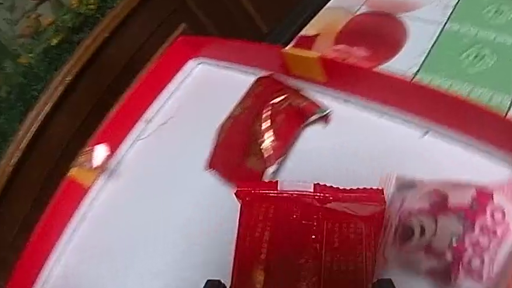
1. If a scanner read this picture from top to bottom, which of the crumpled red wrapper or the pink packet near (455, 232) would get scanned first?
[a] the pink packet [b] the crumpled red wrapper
b
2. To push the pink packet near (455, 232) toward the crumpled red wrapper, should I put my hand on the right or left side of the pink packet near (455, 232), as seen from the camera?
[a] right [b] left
a
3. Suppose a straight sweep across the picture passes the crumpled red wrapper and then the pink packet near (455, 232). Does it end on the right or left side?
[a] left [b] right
b
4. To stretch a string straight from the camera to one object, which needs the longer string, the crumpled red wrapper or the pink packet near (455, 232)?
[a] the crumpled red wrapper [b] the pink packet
a
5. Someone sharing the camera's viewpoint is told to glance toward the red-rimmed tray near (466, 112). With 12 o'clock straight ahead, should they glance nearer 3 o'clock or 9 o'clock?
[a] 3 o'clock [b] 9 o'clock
a
